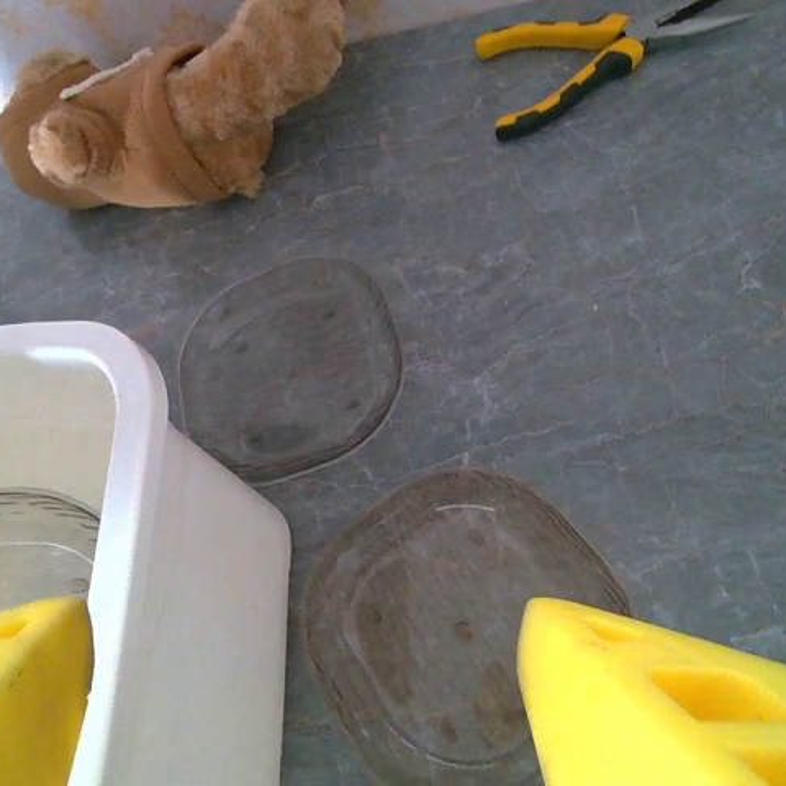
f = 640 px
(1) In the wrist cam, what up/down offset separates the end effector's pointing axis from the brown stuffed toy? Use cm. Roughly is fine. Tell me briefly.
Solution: You need 4 cm up.
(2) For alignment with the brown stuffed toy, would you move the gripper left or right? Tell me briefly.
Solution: My answer: left.
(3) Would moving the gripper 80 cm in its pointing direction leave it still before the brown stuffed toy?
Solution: No
